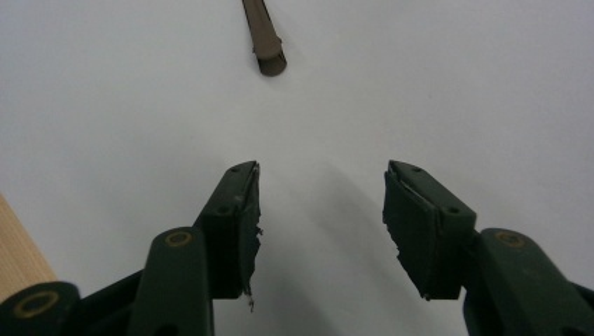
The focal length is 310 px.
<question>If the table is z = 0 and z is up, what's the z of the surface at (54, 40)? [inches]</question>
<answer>approx. 0.0 inches</answer>
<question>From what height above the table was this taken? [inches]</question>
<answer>approx. 5.6 inches</answer>
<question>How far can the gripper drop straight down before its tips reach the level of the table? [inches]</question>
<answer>approx. 1.2 inches</answer>
